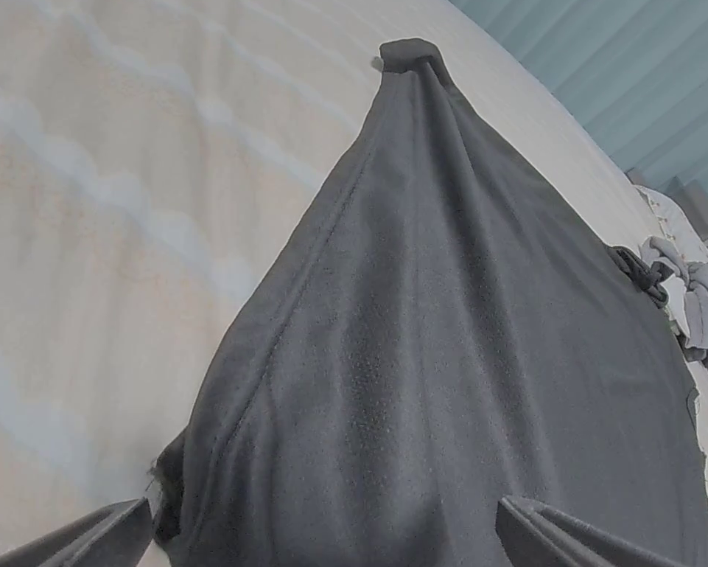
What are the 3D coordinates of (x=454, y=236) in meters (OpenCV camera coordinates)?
(0.058, -0.027, 0.218)

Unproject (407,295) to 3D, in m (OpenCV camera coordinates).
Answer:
(0.023, 0.005, 0.167)

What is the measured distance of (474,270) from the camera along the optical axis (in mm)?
211

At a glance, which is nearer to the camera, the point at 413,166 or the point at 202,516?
the point at 202,516

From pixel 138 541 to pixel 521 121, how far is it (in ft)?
2.003

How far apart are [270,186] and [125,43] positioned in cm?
11.5

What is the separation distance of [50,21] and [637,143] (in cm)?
198.2

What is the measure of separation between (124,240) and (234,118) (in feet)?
0.309

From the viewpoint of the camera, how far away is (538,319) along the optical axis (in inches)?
9.10

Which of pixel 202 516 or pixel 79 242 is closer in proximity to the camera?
pixel 202 516

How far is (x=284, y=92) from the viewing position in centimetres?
21.4

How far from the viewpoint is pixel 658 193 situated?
1.239m

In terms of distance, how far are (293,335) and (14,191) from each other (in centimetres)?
10.8

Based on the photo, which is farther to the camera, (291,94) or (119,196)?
(291,94)

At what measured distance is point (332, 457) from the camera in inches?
4.40

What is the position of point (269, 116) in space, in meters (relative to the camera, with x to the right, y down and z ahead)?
(-0.044, -0.090, 0.193)

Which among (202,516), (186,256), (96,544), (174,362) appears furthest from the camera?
(186,256)

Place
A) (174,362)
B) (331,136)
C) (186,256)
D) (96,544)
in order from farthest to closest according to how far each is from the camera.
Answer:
(331,136) → (186,256) → (174,362) → (96,544)

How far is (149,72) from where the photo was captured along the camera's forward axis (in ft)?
0.526

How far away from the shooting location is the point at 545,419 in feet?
0.608

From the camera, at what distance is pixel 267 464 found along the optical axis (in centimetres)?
10.0

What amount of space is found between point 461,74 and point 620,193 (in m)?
0.649

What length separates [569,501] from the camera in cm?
16.8
